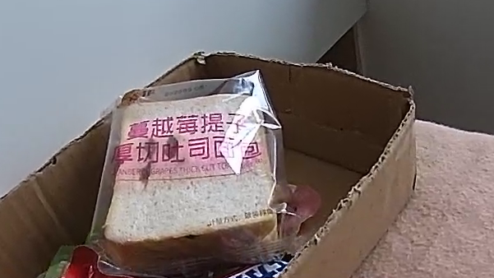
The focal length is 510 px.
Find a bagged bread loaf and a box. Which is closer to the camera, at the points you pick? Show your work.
Bagged bread loaf: at (193, 192), depth ≈ 22.4 cm
Box: at (348, 128), depth ≈ 29.1 cm
Depths: 22.4 < 29.1
Closer to the camera: bagged bread loaf
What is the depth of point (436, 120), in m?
0.830
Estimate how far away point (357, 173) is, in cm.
30.0
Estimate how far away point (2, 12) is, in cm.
30.0
